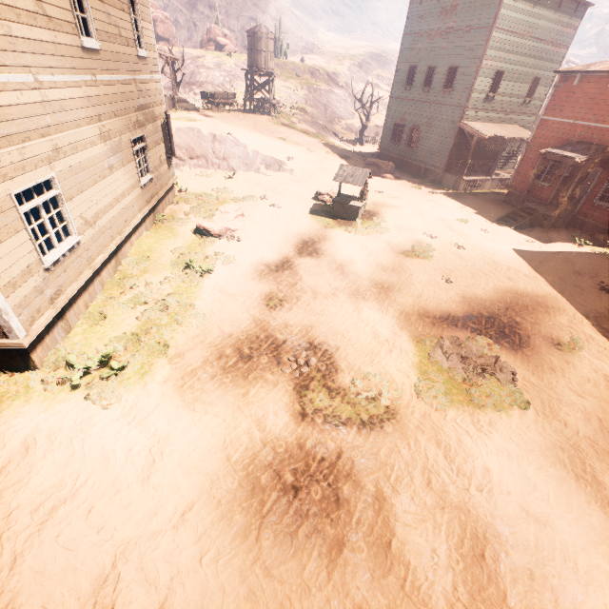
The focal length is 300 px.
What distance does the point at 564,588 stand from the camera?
434 cm

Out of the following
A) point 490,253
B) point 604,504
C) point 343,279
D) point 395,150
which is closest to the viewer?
point 604,504

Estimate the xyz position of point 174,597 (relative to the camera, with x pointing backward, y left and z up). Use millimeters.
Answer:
(-3904, 1665, -3752)

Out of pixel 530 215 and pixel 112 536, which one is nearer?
pixel 112 536

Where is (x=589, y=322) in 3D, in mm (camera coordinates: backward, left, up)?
(-9781, -9155, -565)

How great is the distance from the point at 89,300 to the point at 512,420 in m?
10.8

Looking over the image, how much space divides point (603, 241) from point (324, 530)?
61.5ft

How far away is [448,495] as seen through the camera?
5.22 meters

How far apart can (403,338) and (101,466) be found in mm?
7151

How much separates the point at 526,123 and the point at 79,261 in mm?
30519

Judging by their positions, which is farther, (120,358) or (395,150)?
(395,150)

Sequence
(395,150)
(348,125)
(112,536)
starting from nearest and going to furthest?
(112,536), (395,150), (348,125)

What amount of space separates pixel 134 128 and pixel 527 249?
1707cm

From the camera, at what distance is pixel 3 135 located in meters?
5.33

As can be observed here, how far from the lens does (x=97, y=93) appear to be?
8242 millimetres

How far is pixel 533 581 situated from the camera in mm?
4375

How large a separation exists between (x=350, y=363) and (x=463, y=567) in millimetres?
4066

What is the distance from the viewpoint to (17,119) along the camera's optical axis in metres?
5.65

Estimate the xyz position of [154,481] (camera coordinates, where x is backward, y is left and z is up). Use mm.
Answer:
(-4980, 2451, -2887)

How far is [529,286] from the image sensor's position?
446 inches

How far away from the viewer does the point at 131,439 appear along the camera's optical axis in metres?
5.50

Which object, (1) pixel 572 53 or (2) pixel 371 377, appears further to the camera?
(1) pixel 572 53

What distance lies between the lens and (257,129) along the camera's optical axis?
86.1ft
